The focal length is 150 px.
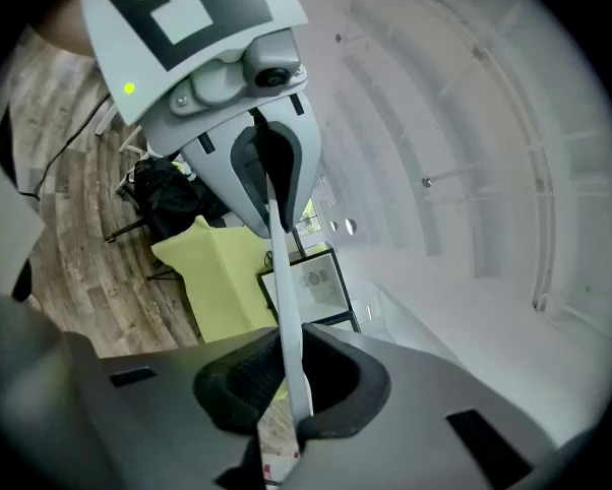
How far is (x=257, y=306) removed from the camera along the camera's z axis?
2.539 feet

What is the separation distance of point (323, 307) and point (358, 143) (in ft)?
13.101

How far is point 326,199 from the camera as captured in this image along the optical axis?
437.4 centimetres

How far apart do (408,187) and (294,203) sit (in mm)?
3435

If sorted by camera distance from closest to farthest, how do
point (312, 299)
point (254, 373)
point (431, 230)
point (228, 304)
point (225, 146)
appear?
point (254, 373) < point (225, 146) < point (228, 304) < point (312, 299) < point (431, 230)

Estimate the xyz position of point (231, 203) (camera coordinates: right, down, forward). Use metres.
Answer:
(-0.053, -0.030, 0.101)

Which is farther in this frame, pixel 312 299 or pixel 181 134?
pixel 312 299

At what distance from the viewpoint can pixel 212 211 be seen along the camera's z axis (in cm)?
100.0

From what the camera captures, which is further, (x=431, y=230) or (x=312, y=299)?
(x=431, y=230)

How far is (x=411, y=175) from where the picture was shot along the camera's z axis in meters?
2.497

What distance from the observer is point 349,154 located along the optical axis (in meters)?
3.744

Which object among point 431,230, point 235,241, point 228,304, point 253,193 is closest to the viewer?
point 253,193

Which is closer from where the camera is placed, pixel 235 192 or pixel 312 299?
pixel 235 192

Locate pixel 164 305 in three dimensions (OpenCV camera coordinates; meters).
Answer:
(-0.998, 0.425, 0.798)

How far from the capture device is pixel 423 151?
1.993 m

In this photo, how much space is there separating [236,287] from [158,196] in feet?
2.115

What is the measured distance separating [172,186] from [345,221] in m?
3.905

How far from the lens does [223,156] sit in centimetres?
8.3

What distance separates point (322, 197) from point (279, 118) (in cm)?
450.9

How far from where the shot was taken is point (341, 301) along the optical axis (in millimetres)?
981

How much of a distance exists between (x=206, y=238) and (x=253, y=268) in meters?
0.358

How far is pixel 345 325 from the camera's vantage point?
2.612 feet

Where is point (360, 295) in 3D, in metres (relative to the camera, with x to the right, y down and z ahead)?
(1.473, 1.348, 3.926)
